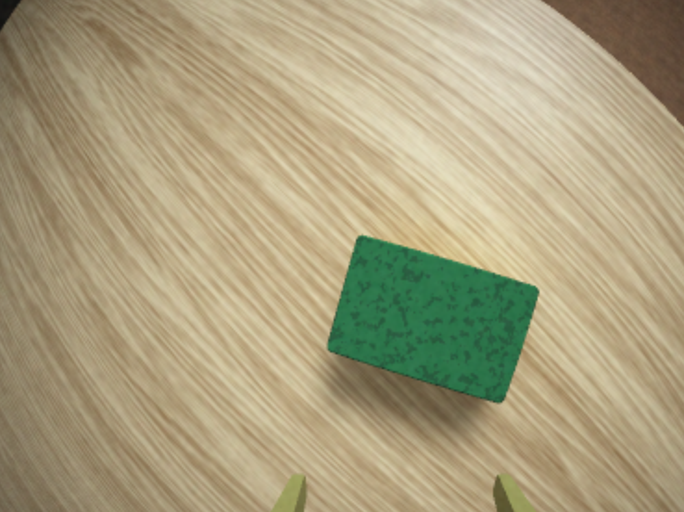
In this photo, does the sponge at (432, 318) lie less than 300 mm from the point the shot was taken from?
yes
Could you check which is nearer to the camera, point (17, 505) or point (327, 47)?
point (327, 47)
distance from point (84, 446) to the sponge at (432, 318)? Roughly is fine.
331 mm
